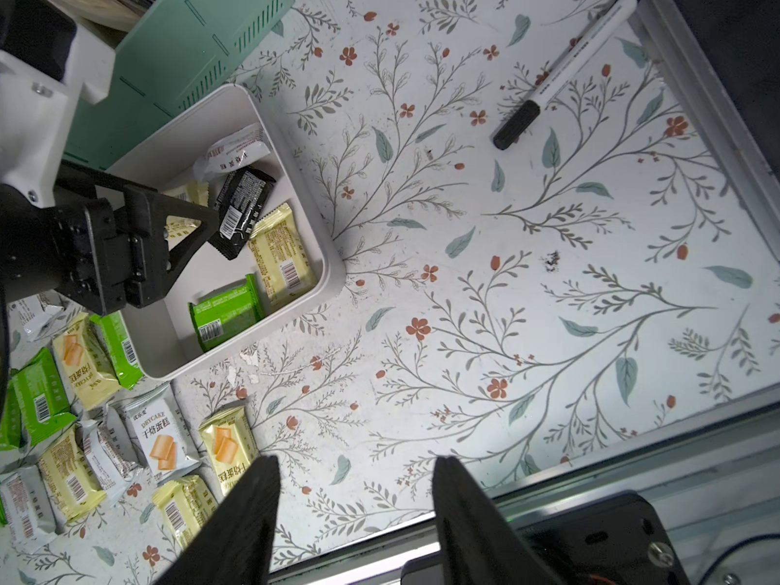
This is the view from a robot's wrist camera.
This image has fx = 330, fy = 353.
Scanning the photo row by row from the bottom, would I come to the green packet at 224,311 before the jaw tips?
No.
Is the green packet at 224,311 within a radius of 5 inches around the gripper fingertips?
no
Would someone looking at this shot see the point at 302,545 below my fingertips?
Yes.
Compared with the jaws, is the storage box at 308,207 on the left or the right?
That's left.
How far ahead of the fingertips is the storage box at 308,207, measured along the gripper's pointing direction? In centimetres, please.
22.5 centimetres along the approach axis.
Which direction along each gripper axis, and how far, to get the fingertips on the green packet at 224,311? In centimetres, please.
Shift 12.9 centimetres to the left, 7.0 centimetres down and 20.3 centimetres forward.
